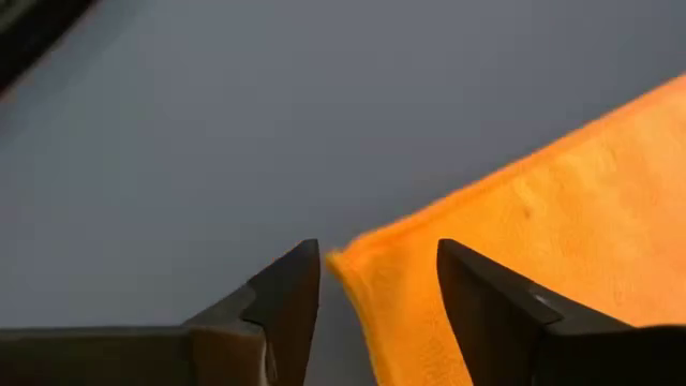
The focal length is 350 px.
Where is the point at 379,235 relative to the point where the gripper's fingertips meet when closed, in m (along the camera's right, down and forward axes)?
(0.003, -0.004, 0.027)

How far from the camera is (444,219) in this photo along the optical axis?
14.0 centimetres

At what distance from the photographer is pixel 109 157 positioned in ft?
0.524

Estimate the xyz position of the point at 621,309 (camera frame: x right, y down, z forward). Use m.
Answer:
(0.099, 0.041, 0.124)

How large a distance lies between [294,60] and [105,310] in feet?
0.452

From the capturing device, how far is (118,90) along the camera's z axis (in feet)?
0.570

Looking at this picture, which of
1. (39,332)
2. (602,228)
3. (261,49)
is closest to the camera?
(39,332)

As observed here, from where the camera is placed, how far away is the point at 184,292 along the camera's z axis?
0.443 ft

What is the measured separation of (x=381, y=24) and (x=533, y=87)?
0.082m

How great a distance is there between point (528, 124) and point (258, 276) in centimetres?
13.5

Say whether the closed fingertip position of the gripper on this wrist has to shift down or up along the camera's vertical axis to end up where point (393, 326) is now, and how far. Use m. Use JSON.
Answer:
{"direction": "down", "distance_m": 0.028}

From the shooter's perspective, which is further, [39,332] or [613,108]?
[613,108]

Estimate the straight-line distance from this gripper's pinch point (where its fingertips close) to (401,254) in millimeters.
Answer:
28

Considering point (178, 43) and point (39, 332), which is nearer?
point (39, 332)

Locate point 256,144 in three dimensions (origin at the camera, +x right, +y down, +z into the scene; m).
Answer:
(-0.041, -0.024, 0.158)

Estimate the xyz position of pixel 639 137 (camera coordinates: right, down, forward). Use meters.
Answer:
(0.126, -0.025, 0.147)

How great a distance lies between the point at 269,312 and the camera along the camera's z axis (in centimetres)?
6.3

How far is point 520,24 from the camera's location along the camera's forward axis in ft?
0.575

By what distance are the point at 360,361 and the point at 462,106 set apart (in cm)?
11.7

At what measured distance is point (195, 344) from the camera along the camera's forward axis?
37 millimetres

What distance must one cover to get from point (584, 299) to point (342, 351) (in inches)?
3.58

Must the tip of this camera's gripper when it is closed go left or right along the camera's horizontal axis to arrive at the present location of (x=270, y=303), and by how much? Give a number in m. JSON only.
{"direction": "left", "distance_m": 0.025}

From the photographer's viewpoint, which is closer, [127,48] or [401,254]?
[401,254]

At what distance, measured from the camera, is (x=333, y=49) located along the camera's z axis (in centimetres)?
17.6

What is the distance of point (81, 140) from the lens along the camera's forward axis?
16.4 centimetres

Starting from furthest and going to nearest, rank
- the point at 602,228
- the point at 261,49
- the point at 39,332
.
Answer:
the point at 261,49, the point at 602,228, the point at 39,332

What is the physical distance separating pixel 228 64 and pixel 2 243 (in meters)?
0.126
